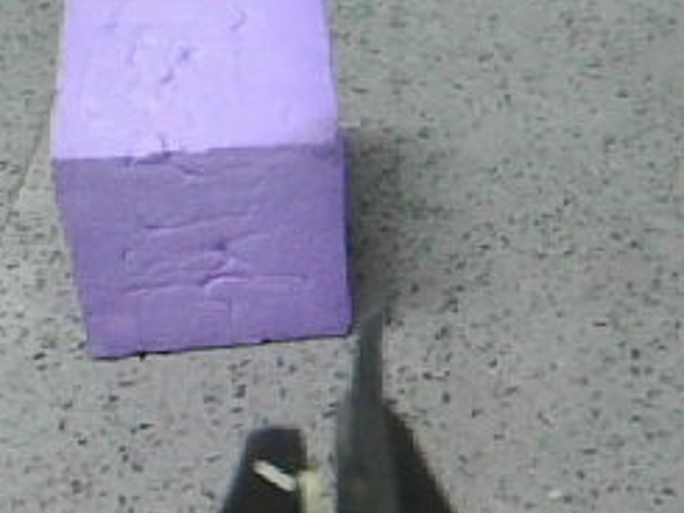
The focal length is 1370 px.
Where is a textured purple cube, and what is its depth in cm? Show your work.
Location: (199, 157)
Opposite edges: (54, 175), (341, 158)
Span in pixels = √((341 - 54)² + (175 - 158)²) = 288 px
Actual span ≈ 5.7 cm
Distance from the camera = focal length · actual span / span in pixels = 1370 · 5.7 / 288 = 27.1 cm
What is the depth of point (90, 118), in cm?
27.6
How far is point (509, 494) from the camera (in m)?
0.274
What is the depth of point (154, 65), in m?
0.289
